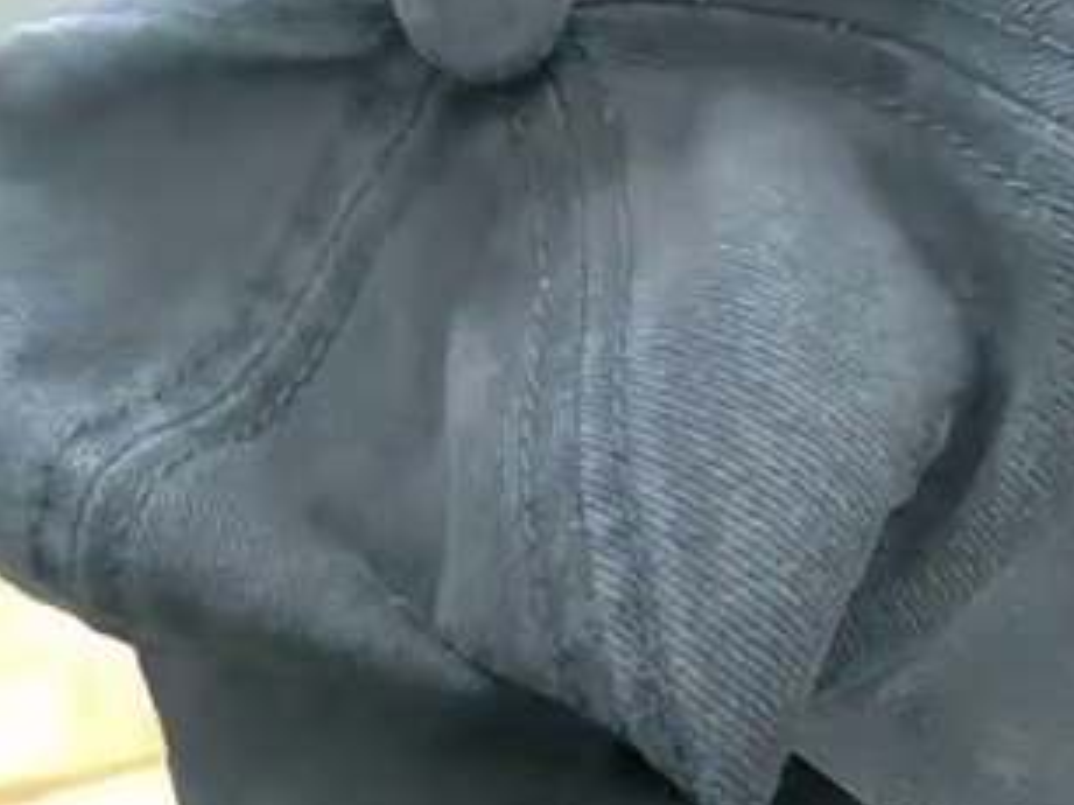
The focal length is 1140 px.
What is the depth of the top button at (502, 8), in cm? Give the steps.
Physical size ≈ 1.7 cm
Endpoints: (393, 8), (568, 8)
Size in the image = 568 - 393 = 175 px
Distance = focal length × physical size / size in the image = 1140 × 1.7 / 175 = 11.1 cm
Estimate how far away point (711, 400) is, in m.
0.095
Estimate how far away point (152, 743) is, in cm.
41.1
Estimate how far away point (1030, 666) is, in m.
0.120
